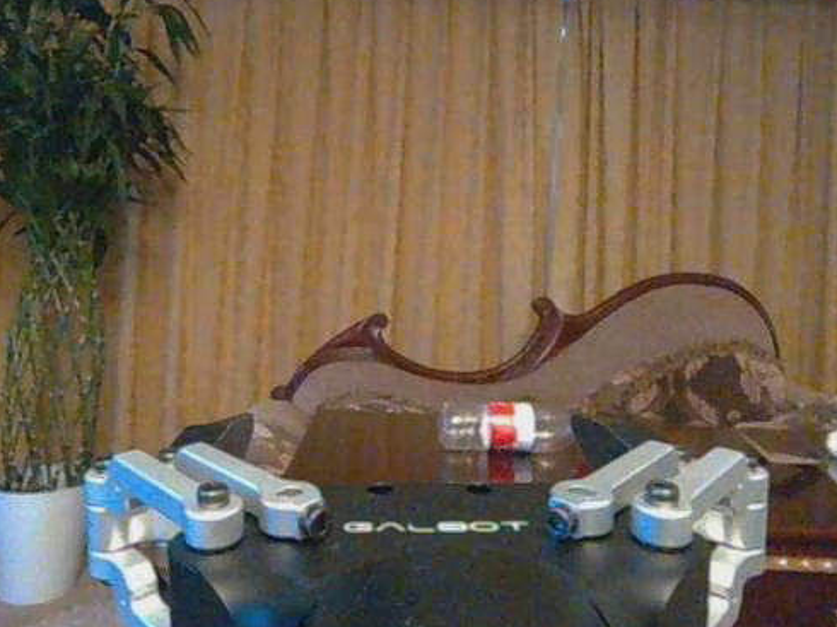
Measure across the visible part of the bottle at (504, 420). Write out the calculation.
Real size ≈ 6.0 cm
Edge pixels: (504, 449), (505, 402)
Size in pixels = √((505 − 504)² + (449 − 402)²) = 47 px
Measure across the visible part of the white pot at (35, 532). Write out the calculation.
Real size ≈ 34.3 cm
Edge pixels: (35, 492), (35, 603)
Size in pixels = 603 − 492 = 111 px
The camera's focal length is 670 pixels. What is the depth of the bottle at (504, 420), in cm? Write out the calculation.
Depth = focal length × real size ÷ size in pixels = 670 × 6.0 ÷ 47 = 85.5 cm
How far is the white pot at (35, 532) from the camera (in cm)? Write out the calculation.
Depth = focal length × real size ÷ size in pixels = 670 × 34.3 ÷ 111 = 207.0 cm
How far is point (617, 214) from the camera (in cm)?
278.2
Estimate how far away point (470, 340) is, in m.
2.782
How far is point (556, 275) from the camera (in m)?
2.758
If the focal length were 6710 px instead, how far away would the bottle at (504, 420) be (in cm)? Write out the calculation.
Depth = focal length × real size ÷ size in pixels = 6710 × 6.0 ÷ 47 = 856.6 cm
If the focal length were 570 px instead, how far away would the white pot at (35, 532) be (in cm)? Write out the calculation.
Depth = focal length × real size ÷ size in pixels = 570 × 34.3 ÷ 111 = 176.1 cm
